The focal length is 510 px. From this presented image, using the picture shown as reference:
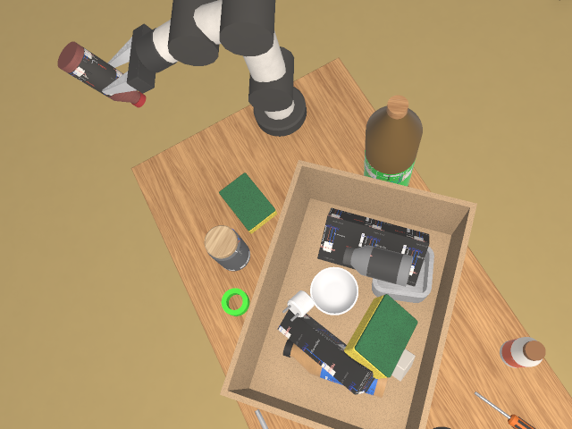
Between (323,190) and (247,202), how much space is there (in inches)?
6.34

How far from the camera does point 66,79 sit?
2.205 meters

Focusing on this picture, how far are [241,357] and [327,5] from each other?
1.754 meters

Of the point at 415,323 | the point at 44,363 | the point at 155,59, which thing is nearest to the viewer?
the point at 415,323

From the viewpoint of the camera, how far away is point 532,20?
1998mm

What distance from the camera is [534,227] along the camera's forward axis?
1.753m

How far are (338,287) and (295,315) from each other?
148 mm

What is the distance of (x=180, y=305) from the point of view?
183.2cm

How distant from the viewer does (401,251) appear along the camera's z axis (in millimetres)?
857

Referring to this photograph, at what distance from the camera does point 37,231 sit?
6.555 feet

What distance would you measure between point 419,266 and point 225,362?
1.309 ft

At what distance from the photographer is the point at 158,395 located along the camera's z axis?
1.746 m

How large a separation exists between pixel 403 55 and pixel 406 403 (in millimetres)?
1512

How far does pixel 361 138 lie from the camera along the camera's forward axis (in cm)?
105.4

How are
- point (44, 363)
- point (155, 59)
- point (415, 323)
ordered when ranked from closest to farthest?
point (415, 323) → point (155, 59) → point (44, 363)

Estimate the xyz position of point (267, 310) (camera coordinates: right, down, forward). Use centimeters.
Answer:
(-3.3, 17.2, 90.7)

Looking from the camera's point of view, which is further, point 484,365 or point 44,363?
point 44,363

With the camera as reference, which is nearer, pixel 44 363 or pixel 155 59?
pixel 155 59

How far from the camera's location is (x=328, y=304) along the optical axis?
0.952 meters

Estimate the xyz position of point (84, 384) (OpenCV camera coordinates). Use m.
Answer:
(-0.711, 0.600, 1.790)

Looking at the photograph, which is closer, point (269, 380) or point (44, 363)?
point (269, 380)

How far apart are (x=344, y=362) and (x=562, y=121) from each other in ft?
4.971

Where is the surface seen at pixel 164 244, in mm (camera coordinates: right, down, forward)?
(-459, 113, 1912)
